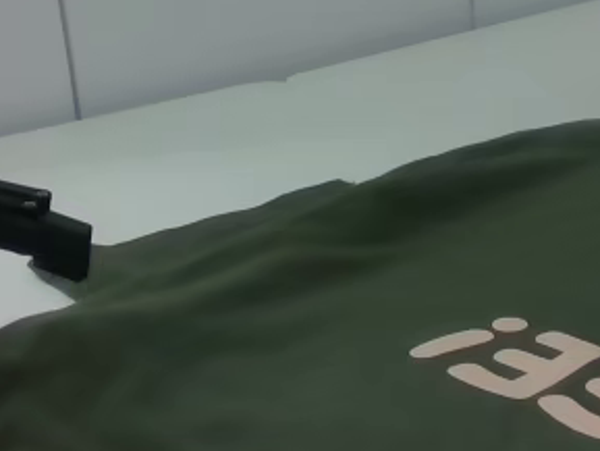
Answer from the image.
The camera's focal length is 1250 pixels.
(1) Order the point at <13, 319> and the point at <547, 40> by distance to the camera: which is closest?
Solution: The point at <13, 319>.
(2) How much deeper does the point at <383, 65> sit in the image than the point at <445, 383>?
Solution: ~559mm.
(3) State how much farther from the camera the point at <94, 13> is than the point at <594, 308>.
Solution: ~438mm.
(4) I want to know how far the point at <430, 256> is from the camera.
Solution: ~568mm.
(5) What's the as-the-crow-flies distance from the point at <383, 65> to the point at <94, 13>?
Solution: ~234mm.
(6) Now find how far the point at <547, 40> is from the point at <594, 308>.
Solution: ~568mm.
(7) What is the true 3D distance from the point at <430, 256> to the point at <445, 383>?
Solution: ~129mm.
